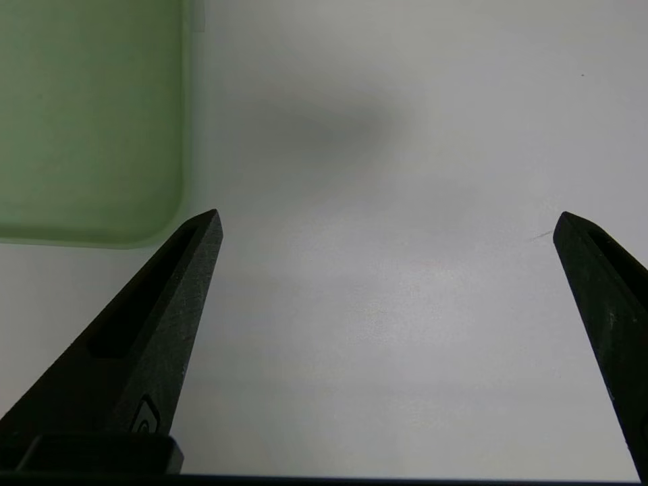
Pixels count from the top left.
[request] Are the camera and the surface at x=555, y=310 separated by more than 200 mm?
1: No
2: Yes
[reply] 2
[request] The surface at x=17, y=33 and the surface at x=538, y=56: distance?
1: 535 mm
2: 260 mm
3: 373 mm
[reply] 2
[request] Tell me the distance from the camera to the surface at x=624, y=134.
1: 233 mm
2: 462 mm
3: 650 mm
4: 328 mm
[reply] 1
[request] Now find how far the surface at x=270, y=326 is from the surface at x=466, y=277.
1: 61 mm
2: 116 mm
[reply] 2
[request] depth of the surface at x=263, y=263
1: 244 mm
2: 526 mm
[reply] 1
